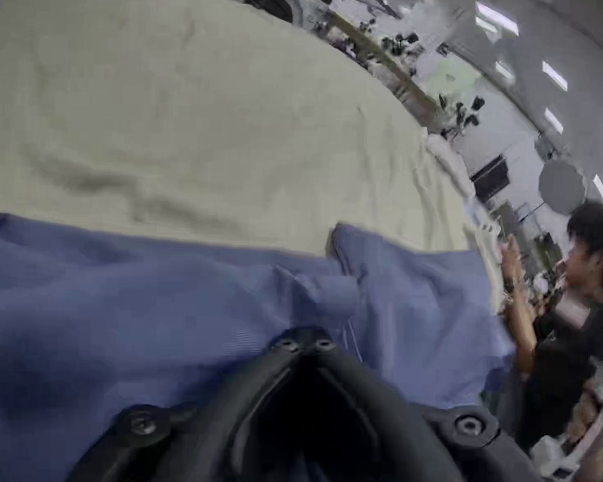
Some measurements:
Operator: In this picture, how far from the camera is the spot at (324, 171)?
[A] 29.3 inches
[B] 4.9 inches
[C] 16.2 inches
[D] 8.9 inches
Robot: D
Operator: I need to know which of the spot at (453, 85) and the spot at (484, 257) is farther from the camera.
[A] the spot at (484, 257)
[B] the spot at (453, 85)
Robot: B
Operator: Distance, the spot at (310, 153) to the spot at (436, 43)?
[A] 304.5 inches
[B] 167.2 inches
[C] 554.5 inches
Robot: A
Operator: Let me know the depth of the spot at (381, 120).
[A] 18.3 inches
[B] 10.7 inches
[C] 6.3 inches
Robot: A
